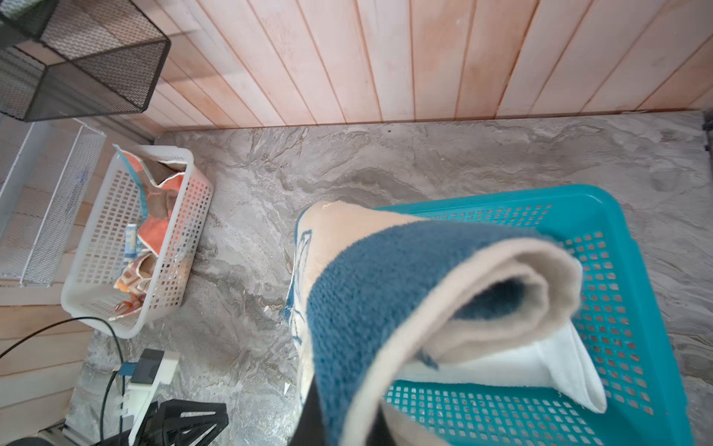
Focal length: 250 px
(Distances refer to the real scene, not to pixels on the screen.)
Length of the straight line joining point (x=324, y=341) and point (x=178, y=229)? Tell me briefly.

Around 52.6 cm.

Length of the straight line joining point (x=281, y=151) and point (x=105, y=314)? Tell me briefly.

Around 46.3 cm.

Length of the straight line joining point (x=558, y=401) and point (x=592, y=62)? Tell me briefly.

Around 40.6 cm.

